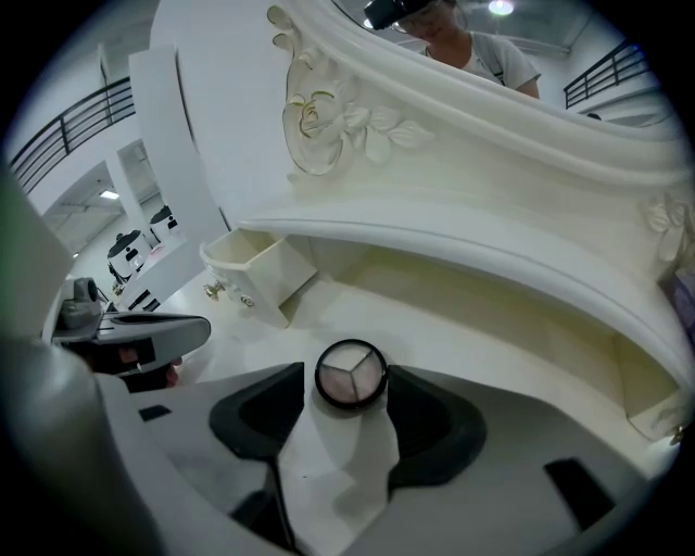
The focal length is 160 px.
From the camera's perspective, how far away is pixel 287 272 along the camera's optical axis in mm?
154

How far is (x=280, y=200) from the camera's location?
0.738ft

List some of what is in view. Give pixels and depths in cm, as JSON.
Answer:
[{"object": "round black compact", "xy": [350, 375], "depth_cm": 11.3}]

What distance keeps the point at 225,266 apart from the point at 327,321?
10.4cm

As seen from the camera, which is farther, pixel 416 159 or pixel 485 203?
pixel 416 159

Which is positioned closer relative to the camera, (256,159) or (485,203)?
(485,203)

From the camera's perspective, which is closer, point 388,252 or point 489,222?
point 489,222

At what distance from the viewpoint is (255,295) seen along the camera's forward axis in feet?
0.401

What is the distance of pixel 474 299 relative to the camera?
0.145 metres

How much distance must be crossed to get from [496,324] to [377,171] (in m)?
0.205

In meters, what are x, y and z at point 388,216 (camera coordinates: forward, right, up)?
(0.092, 0.024, 0.041)

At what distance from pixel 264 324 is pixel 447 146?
0.835 ft

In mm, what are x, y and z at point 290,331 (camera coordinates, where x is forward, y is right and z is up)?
(152, -56, -46)

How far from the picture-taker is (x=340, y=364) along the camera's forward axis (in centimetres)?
10.6

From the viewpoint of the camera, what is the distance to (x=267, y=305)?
0.128 metres

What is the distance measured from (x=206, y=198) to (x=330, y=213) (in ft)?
3.317

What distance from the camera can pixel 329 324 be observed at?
153 millimetres

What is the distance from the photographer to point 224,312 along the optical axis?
0.187m
